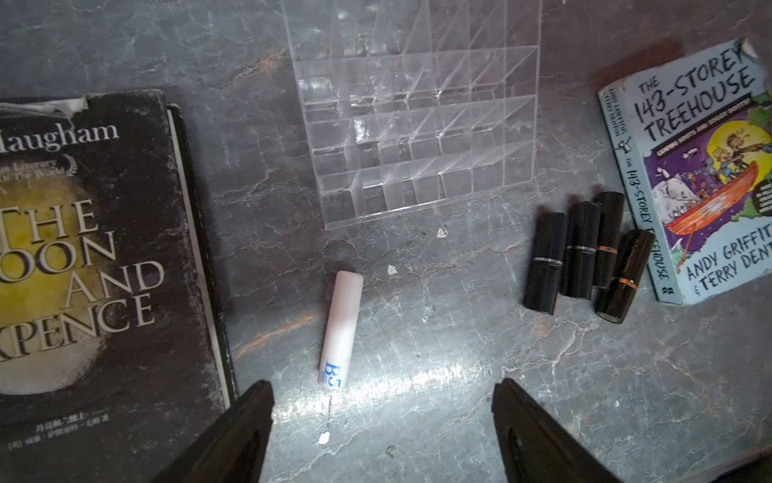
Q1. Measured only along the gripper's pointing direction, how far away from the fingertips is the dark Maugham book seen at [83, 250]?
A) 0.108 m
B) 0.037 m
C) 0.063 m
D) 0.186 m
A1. C

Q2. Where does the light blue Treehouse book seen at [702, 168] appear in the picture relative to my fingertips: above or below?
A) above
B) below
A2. A

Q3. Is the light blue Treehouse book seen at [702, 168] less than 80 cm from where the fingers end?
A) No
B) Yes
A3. B

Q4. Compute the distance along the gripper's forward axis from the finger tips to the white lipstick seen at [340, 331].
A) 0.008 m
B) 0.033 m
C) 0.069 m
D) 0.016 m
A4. C

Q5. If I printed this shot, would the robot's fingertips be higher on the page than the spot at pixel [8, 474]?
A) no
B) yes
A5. B

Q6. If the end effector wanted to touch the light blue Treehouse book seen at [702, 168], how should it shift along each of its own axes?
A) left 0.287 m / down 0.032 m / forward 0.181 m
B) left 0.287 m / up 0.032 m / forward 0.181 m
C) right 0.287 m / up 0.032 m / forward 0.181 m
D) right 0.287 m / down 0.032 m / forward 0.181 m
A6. C

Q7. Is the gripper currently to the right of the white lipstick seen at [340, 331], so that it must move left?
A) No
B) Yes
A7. B

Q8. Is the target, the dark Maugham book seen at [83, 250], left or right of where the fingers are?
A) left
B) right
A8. A

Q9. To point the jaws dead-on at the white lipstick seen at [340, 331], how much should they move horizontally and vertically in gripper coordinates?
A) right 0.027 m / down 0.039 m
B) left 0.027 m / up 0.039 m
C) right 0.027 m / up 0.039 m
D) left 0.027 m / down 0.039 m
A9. D

